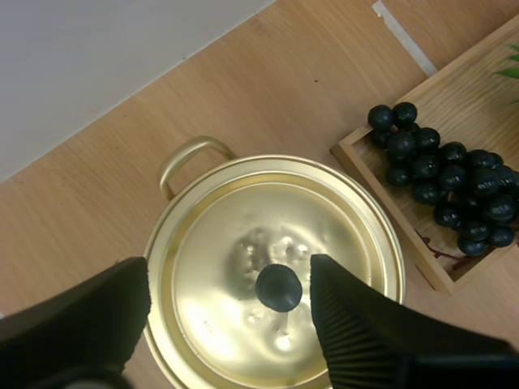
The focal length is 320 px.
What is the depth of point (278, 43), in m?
0.30
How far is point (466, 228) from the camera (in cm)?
25.3
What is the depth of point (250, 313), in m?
0.20
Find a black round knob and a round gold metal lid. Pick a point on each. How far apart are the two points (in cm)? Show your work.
Black round knob: at (278, 285), depth ≈ 17.7 cm
Round gold metal lid: at (256, 212), depth ≈ 20.7 cm
Difference in the image plane ≈ 4.1 cm
Depth difference = 20.7 - 17.7 = 3.0 cm
Straight-line distance = sqrt(difference in the image plane^2 + depth difference^2) = sqrt(4.1^2 + 3.0^2) = 5.1 cm
